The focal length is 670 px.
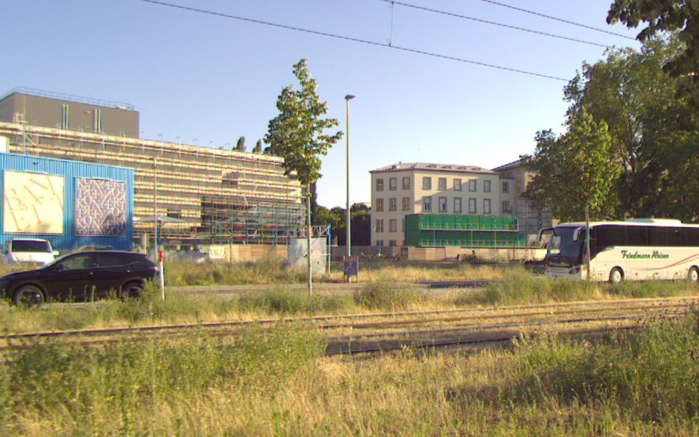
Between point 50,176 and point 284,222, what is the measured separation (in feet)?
76.6

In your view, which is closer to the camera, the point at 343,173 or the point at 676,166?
the point at 343,173

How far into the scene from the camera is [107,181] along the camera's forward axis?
185 feet

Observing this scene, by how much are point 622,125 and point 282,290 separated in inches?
2249

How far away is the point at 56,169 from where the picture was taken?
53.2 metres

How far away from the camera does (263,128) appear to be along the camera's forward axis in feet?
59.5

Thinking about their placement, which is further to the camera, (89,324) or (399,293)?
(399,293)

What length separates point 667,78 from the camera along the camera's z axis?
24.1 ft

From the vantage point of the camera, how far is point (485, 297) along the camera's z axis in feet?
59.9

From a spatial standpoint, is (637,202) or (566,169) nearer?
(566,169)

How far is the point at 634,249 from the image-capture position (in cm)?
3420

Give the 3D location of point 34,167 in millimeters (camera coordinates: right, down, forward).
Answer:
(-23279, -3579, 51848)

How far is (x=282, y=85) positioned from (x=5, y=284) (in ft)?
49.3

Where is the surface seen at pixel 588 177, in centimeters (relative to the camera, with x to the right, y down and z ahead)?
(810, -131, 2200)

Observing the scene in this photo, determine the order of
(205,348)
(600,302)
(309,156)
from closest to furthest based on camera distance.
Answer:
1. (205,348)
2. (600,302)
3. (309,156)

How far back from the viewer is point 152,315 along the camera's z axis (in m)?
13.9

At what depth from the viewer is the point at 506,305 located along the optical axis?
15595 mm

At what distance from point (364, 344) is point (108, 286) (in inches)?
341

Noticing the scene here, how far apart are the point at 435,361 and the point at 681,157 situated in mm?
41385

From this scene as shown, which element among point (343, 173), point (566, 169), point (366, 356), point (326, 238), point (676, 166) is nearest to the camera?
point (366, 356)

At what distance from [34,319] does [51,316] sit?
55 centimetres

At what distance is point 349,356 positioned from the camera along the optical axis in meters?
8.57

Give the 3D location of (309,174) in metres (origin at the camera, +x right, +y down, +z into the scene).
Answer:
(-1.01, -1.11, 17.85)
